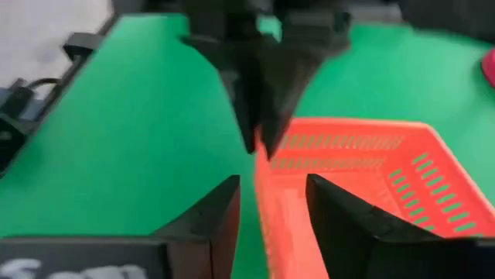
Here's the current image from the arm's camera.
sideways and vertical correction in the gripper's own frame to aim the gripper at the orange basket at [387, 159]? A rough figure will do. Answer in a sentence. It's 11 cm to the right and 3 cm down in the gripper's frame.
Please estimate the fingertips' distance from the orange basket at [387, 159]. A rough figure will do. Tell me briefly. About 15 cm from the orange basket.
